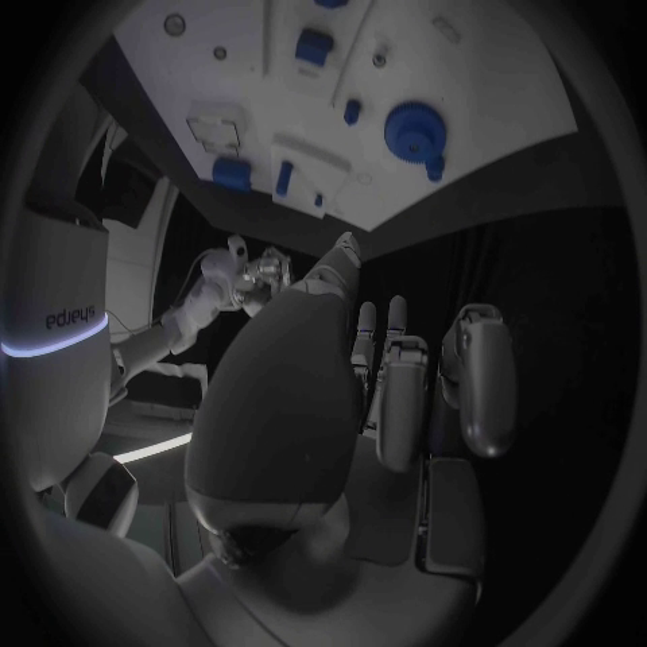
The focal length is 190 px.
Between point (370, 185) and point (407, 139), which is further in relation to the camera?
point (370, 185)

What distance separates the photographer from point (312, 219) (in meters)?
0.447

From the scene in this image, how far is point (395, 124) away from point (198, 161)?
0.328 meters

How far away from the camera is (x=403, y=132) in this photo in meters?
0.123

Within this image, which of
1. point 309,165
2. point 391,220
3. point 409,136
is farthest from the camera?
point 391,220

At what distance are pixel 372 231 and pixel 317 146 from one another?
0.258 meters

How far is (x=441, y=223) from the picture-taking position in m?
0.280

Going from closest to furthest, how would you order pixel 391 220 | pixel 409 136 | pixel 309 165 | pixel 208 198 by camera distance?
pixel 409 136, pixel 309 165, pixel 391 220, pixel 208 198

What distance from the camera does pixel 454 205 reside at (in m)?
0.218

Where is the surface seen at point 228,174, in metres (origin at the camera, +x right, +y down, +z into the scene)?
(-0.158, -0.193, 0.233)

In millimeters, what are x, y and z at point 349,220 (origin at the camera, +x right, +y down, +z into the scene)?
(51, -186, 385)

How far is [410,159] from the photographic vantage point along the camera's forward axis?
0.487ft

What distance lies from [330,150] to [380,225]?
8.47 inches

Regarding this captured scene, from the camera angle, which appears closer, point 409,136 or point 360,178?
point 409,136

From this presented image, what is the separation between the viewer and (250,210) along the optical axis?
0.467m

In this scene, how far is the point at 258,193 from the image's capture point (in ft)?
1.196

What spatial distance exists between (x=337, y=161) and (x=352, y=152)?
0.024 meters

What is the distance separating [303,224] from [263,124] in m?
0.333

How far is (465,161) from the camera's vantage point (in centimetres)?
13.3

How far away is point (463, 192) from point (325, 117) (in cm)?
19.1

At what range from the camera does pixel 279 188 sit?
0.703ft

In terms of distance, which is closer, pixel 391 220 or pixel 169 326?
pixel 391 220

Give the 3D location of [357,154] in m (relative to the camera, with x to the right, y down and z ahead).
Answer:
(0.039, -0.170, 0.191)
